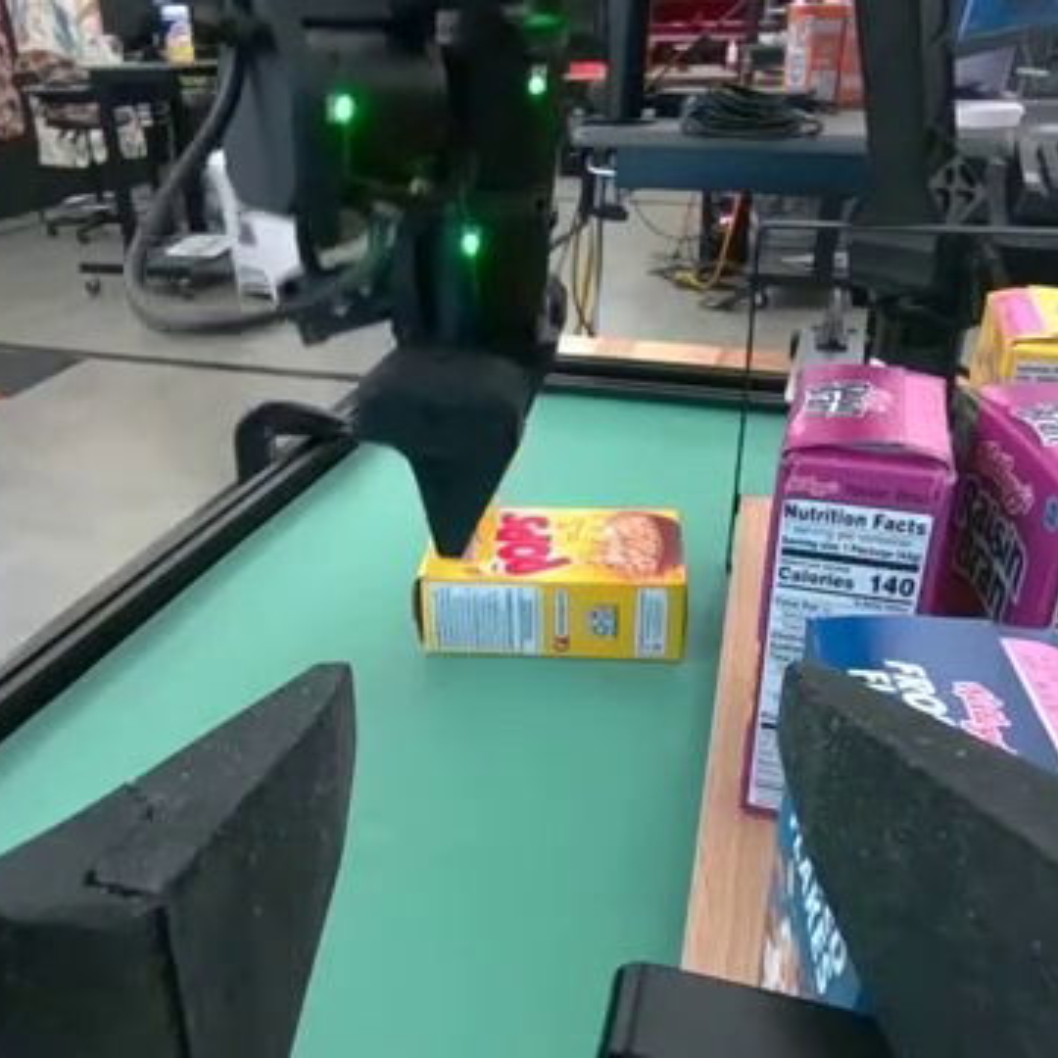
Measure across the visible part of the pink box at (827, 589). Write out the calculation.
Physical size ~ 4.2 cm
Opposite edges: (764, 582), (933, 602)
Apparent size = sqrt((933 - 764)**2 + (602 - 582)**2) = 170 px
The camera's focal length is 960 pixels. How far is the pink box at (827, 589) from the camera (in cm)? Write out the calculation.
Distance from the camera = focal length * physical size / apparent size = 960 * 4.2 / 170 = 23.7 cm
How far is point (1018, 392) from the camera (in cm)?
25.6
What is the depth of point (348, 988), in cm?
29.9
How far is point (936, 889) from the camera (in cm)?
7.5
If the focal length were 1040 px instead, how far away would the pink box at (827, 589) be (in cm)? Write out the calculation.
Distance from the camera = focal length * physical size / apparent size = 1040 * 4.2 / 170 = 25.7 cm
